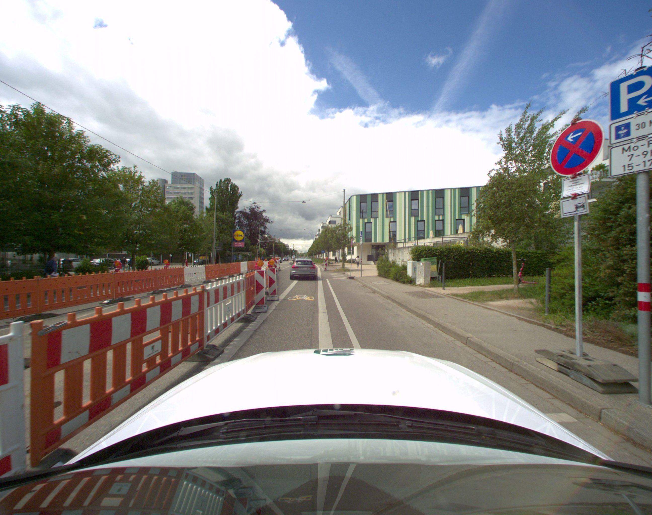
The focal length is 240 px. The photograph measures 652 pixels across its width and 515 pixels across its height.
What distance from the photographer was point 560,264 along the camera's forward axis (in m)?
6.15

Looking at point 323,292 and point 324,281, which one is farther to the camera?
point 324,281

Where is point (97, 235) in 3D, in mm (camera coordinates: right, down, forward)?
(-16805, -1423, 17569)

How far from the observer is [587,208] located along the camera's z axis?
14.2 ft

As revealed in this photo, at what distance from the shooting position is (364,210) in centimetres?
3968

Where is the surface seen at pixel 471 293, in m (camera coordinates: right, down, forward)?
(5.09, 1.34, 8.80)

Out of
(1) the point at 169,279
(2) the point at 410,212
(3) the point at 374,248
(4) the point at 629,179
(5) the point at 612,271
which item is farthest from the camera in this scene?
(3) the point at 374,248

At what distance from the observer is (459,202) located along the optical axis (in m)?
35.3

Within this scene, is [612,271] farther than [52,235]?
No

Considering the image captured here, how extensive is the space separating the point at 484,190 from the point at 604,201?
18.8ft

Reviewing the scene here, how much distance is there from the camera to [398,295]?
9.11 m

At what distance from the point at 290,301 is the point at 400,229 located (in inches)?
1254

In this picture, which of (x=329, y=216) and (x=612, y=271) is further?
(x=329, y=216)

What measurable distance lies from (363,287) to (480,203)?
6.40 m

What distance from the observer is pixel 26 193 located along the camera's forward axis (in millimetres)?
11690

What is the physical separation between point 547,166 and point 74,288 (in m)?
11.6

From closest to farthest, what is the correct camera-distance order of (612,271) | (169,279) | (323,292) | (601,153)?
(601,153)
(612,271)
(323,292)
(169,279)

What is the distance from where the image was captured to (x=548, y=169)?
10.6ft

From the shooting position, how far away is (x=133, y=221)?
56.4ft

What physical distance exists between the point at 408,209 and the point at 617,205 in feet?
114

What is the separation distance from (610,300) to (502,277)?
953cm

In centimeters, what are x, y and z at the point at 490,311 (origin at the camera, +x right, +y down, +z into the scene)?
(410, 140, 627)

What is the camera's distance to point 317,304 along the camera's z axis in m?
8.14
